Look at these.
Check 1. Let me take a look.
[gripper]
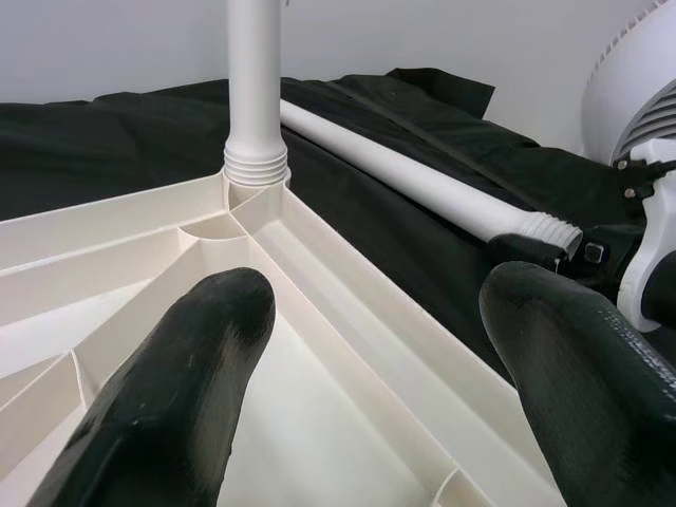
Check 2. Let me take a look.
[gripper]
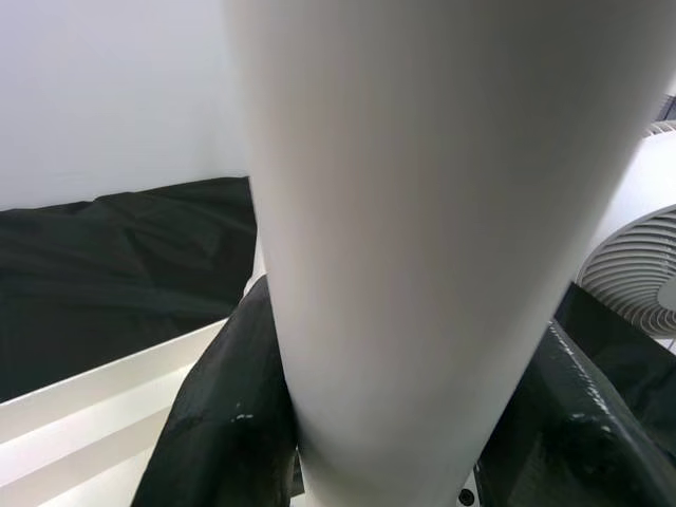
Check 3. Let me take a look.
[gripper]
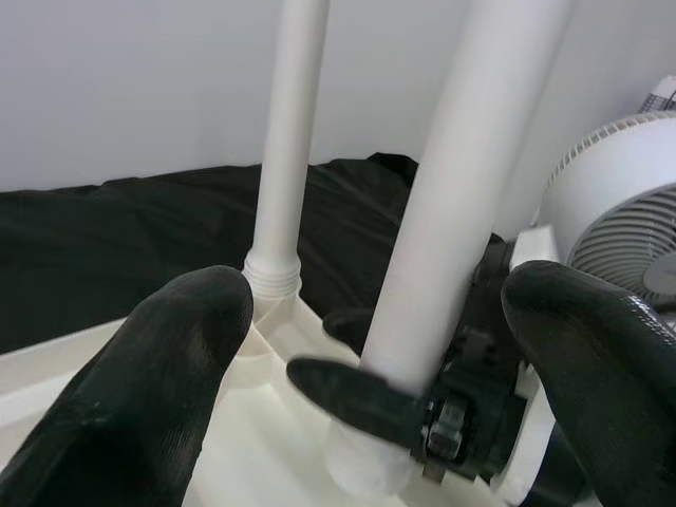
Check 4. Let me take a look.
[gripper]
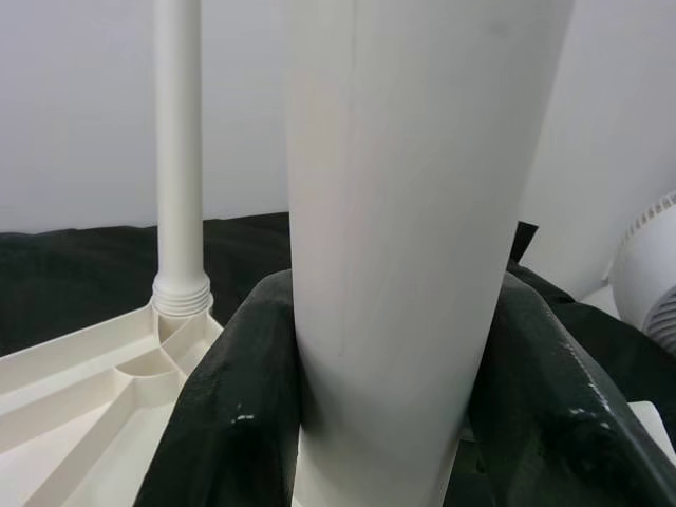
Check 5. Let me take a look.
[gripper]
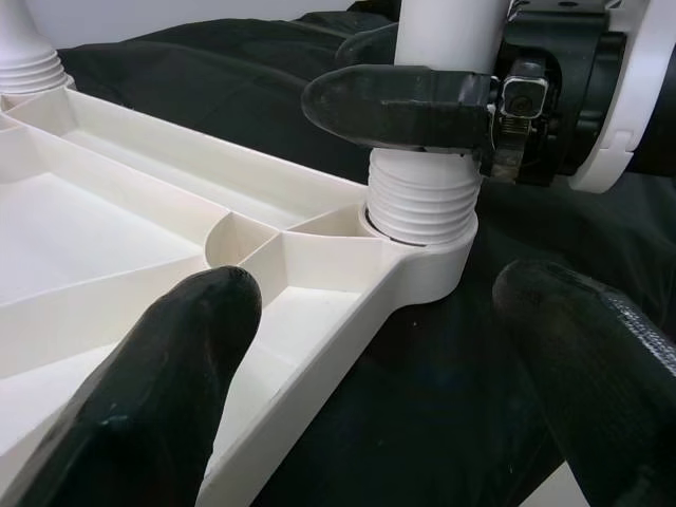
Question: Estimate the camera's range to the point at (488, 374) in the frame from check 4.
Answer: It's about 68 millimetres away.

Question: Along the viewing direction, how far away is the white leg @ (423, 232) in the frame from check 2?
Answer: 51 millimetres.

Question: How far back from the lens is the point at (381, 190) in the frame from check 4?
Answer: 53 millimetres, roughly.

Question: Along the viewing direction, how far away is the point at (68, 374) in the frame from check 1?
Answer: Its depth is about 199 millimetres.

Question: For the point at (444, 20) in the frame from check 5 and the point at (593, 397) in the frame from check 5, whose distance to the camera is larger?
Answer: That would be the point at (444, 20) in the frame from check 5.

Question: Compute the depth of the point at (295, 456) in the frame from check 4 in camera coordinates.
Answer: Approximately 66 millimetres.

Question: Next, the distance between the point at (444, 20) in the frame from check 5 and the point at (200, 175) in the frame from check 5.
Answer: approx 180 millimetres

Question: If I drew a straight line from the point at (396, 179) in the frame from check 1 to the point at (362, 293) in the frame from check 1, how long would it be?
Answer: Around 176 millimetres.

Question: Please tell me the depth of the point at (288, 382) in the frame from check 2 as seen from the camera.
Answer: Approximately 61 millimetres.

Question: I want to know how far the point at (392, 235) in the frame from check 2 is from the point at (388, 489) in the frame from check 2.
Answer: It comes to 38 millimetres.

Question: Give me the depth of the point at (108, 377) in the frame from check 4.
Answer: I'd estimate 323 millimetres.

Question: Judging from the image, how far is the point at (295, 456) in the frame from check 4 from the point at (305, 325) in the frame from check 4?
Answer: I'd say 21 millimetres.

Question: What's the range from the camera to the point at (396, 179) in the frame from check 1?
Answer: Estimated at 420 millimetres.

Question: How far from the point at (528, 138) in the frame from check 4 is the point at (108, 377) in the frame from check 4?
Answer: 351 millimetres or so.

